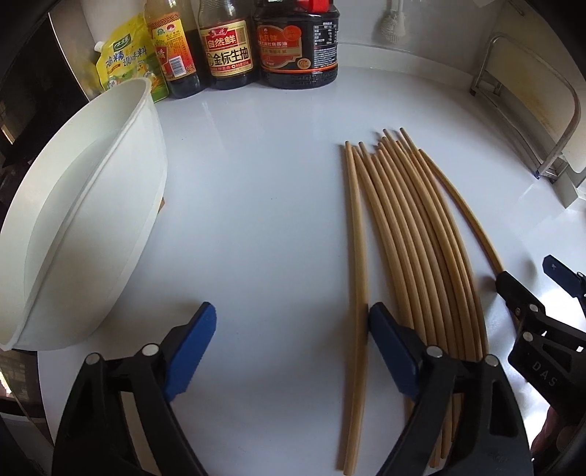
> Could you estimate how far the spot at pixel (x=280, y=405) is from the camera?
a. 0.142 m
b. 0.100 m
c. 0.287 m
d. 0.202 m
b. 0.100 m
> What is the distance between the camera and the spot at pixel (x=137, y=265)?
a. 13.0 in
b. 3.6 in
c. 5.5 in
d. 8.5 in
c. 5.5 in
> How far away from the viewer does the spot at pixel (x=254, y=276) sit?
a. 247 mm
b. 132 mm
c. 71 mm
b. 132 mm
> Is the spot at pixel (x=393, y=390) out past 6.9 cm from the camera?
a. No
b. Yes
b. Yes
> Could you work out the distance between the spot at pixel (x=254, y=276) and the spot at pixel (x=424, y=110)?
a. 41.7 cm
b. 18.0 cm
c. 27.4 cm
c. 27.4 cm
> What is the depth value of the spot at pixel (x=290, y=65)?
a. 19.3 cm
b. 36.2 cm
a. 19.3 cm
